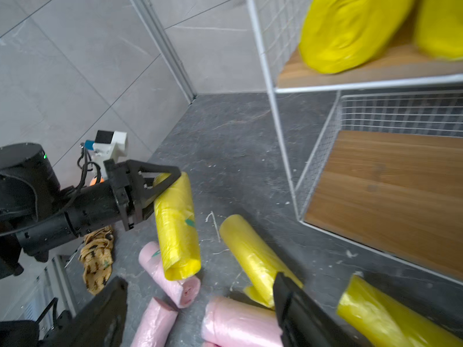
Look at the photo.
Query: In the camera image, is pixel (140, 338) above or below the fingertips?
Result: Below
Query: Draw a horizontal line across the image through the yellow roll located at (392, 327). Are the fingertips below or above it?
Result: Above
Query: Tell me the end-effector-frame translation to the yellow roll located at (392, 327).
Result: Right by 7.2 inches, then down by 4.8 inches, then forward by 1.8 inches
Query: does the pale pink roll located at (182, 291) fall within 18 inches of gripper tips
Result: Yes
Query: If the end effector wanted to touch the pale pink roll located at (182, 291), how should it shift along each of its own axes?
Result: Left by 1.4 inches, then down by 8.2 inches, then forward by 5.4 inches
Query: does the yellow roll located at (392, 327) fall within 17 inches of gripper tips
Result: Yes
